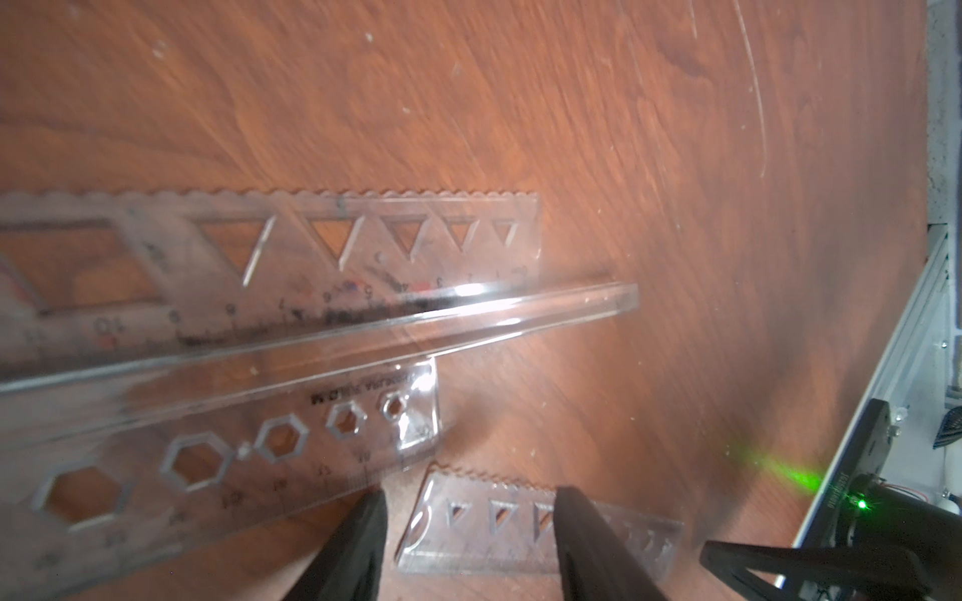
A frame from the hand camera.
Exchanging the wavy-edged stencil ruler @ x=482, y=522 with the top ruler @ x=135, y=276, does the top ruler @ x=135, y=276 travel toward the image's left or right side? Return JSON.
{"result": "right"}
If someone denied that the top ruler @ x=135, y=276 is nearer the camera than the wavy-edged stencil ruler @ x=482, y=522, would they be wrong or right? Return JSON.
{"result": "wrong"}
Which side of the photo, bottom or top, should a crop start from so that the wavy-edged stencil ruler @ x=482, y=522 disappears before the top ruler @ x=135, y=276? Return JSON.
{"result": "bottom"}
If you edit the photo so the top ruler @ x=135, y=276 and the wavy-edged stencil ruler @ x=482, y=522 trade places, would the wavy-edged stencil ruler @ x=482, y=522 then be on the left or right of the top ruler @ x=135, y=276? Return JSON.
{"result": "left"}
